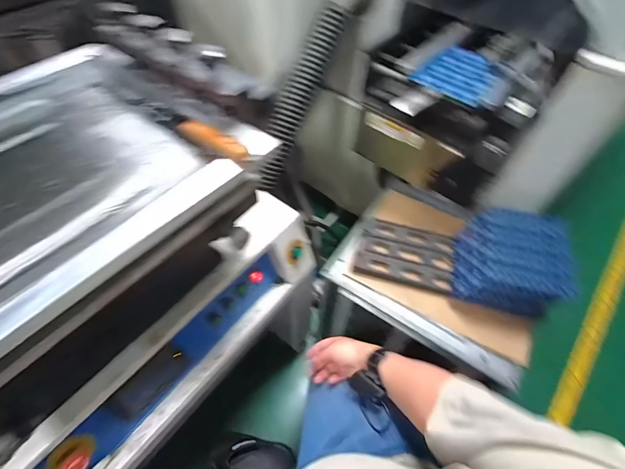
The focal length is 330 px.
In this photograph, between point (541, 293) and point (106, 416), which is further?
point (541, 293)

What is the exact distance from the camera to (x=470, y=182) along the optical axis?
0.76 meters

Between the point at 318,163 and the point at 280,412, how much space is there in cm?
94.2

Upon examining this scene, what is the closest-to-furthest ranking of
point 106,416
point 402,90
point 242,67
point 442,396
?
point 442,396 → point 106,416 → point 402,90 → point 242,67

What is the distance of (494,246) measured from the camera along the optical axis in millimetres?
683

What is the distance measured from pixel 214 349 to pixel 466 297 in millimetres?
544

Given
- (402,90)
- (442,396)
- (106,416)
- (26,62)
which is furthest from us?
(402,90)

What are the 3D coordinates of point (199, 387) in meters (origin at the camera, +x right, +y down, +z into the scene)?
(-0.218, 0.294, 0.635)

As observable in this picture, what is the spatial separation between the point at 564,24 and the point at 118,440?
112.7cm

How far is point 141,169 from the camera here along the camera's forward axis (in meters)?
0.43

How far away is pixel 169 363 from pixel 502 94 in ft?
2.67

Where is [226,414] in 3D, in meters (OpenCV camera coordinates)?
(-0.281, 0.588, 1.078)

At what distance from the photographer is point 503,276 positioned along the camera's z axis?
25.39 inches

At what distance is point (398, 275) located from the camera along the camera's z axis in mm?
798

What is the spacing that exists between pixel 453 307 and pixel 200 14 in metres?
1.07

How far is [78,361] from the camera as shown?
502 millimetres

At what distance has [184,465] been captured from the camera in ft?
3.23

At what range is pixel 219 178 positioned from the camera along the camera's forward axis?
0.40 m

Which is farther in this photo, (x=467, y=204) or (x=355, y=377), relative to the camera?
(x=467, y=204)

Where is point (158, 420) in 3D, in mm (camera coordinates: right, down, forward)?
(-274, 331, 589)

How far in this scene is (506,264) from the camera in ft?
2.15

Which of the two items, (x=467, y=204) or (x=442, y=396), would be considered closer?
(x=442, y=396)

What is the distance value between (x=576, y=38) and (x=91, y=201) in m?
0.89
